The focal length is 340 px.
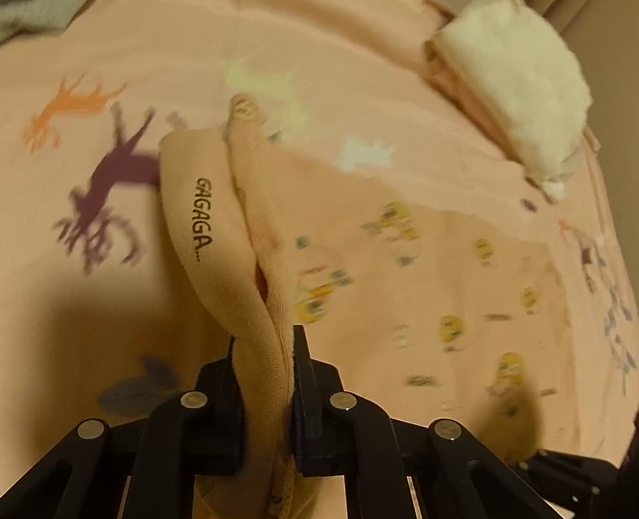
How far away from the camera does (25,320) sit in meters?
0.113

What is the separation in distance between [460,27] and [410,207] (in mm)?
282

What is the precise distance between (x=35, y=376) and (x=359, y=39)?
0.440 m

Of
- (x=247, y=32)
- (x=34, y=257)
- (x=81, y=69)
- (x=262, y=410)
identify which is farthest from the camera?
(x=247, y=32)

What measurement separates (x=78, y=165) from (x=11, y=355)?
11.3cm

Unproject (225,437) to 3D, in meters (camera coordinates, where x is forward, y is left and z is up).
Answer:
(0.067, 0.020, -0.040)

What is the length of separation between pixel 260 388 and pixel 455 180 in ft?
0.988

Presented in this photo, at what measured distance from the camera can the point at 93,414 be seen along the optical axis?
0.374ft

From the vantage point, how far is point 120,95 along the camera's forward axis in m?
0.188

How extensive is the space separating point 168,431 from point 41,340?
0.108m

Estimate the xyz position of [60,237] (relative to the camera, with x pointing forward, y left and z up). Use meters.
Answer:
(0.136, 0.130, 0.010)

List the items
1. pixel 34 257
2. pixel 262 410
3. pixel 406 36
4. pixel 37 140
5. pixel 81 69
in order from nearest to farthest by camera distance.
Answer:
pixel 262 410, pixel 34 257, pixel 37 140, pixel 81 69, pixel 406 36

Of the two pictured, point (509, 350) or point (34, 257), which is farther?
point (509, 350)

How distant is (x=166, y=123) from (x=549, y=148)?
47.8cm

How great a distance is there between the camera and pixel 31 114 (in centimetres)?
15.0

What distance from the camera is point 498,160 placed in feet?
1.287

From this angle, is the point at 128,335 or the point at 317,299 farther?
the point at 317,299

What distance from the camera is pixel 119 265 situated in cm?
14.7

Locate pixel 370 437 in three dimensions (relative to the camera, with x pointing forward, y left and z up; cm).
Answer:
(6.6, -1.2, -3.8)

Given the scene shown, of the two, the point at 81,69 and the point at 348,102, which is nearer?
the point at 81,69

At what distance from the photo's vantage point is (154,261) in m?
0.157

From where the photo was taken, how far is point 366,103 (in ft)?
1.003

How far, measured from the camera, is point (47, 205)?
138 mm
